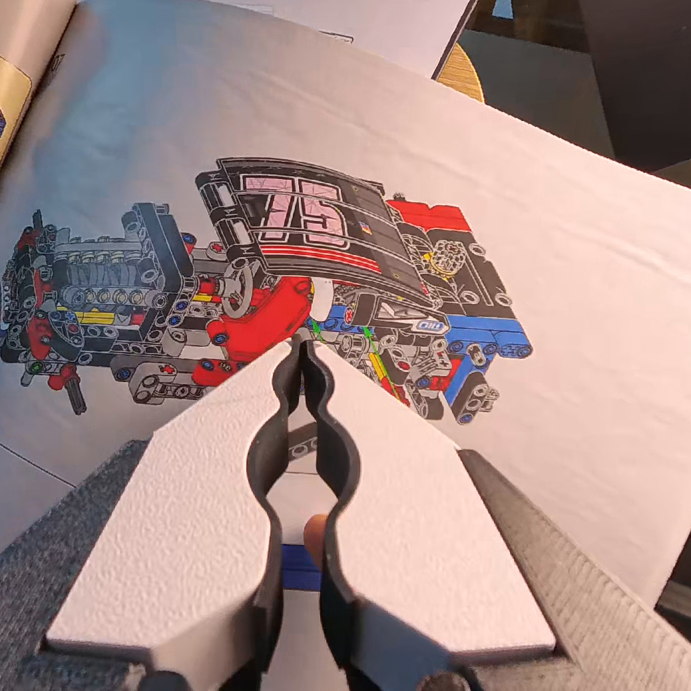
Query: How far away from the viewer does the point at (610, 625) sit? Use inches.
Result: 2.6 inches
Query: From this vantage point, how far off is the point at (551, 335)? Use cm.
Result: 15.8 centimetres
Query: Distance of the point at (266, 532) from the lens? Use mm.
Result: 76 millimetres
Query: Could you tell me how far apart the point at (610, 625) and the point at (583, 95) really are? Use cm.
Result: 328.3 centimetres
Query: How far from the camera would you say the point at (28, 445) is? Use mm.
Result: 147 millimetres
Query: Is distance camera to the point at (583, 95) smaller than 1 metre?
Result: no
